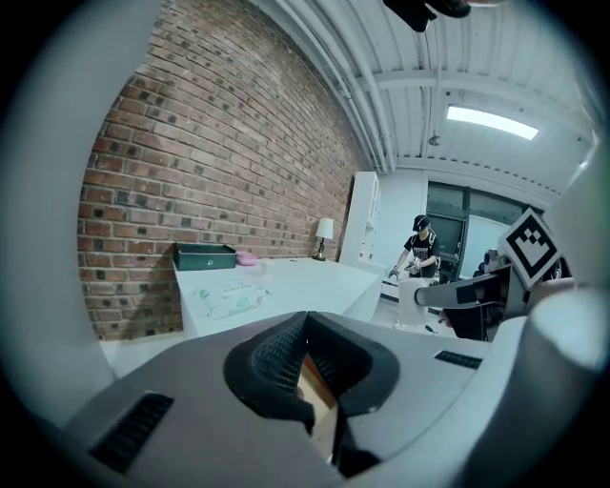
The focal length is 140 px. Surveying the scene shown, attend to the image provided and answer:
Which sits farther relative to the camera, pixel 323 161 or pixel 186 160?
pixel 323 161

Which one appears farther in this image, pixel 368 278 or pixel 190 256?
pixel 368 278

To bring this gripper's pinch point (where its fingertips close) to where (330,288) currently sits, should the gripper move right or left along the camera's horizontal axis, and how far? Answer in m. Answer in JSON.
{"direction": "right", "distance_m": 0.101}

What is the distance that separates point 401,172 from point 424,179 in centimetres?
53.8

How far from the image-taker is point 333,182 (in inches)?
61.12

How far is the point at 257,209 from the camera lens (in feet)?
2.771

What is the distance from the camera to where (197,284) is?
0.392m

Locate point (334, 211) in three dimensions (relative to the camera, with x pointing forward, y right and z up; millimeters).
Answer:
(1703, 321, 386)

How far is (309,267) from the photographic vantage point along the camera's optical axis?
3.281 ft

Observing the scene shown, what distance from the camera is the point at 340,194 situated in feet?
5.828

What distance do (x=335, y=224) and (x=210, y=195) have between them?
1449 millimetres

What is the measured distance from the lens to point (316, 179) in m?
1.287

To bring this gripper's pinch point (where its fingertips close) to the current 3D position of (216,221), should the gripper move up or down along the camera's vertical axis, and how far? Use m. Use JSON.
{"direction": "up", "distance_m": 0.161}

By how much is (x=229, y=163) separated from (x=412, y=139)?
126.80 inches

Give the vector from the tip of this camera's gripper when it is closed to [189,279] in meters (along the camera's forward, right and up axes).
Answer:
(0.291, -0.411, -0.072)

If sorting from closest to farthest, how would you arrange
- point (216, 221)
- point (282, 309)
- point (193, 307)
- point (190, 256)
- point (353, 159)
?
point (193, 307)
point (282, 309)
point (190, 256)
point (216, 221)
point (353, 159)

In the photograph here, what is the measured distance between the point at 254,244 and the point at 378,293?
1.619 meters

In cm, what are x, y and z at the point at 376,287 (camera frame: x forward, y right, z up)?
(166.0, 87.0, -55.9)

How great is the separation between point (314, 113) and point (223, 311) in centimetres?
154.7

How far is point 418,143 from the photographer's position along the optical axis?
208.5 centimetres

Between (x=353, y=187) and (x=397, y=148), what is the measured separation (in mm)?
1728

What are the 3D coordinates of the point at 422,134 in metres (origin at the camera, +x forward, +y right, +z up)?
(1.816, 2.086, 1.964)

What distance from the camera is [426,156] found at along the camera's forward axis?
237.9cm

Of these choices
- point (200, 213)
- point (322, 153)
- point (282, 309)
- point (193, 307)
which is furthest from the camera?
point (322, 153)

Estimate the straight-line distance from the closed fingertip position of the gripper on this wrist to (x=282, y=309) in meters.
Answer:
0.338

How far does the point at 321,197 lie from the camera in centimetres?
141.0

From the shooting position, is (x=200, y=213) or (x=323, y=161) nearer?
(x=200, y=213)
